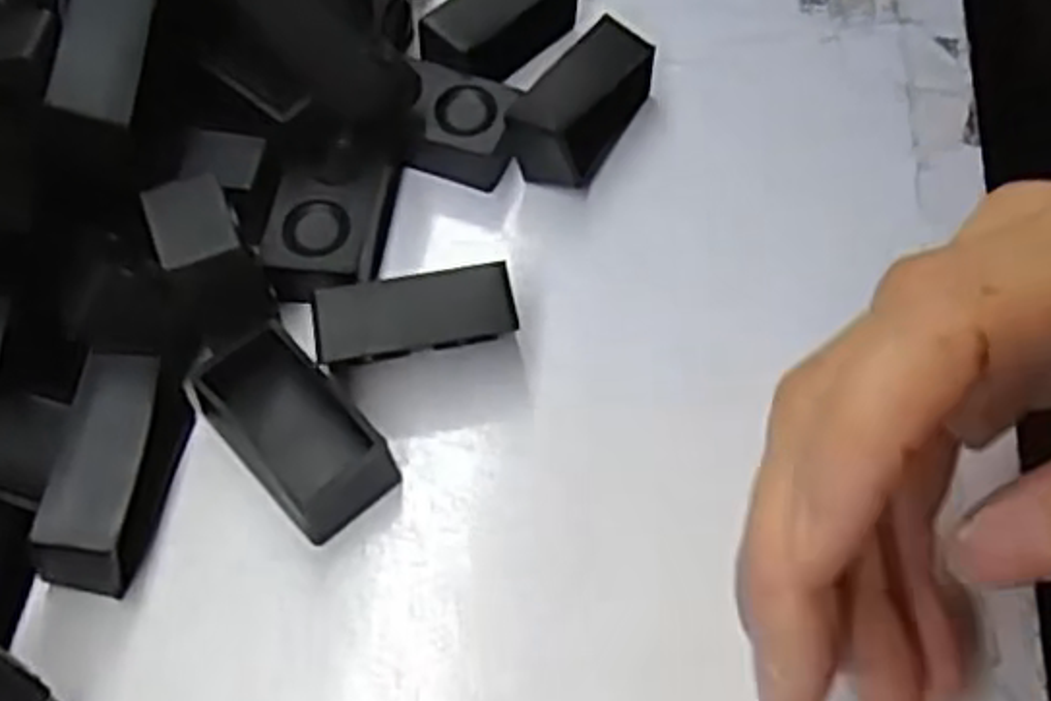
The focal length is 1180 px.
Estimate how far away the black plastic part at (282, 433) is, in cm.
24.8
